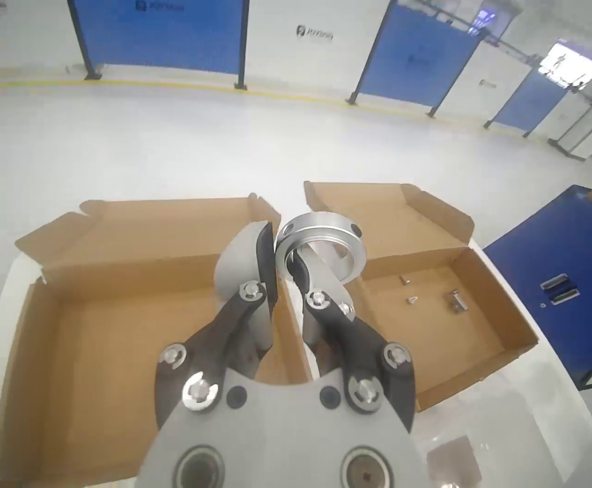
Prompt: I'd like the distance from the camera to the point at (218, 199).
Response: 0.55 m

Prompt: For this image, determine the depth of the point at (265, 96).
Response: 2.61 m

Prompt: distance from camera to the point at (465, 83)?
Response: 2.97 m

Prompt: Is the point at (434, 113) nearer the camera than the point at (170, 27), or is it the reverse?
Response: The point at (170, 27)

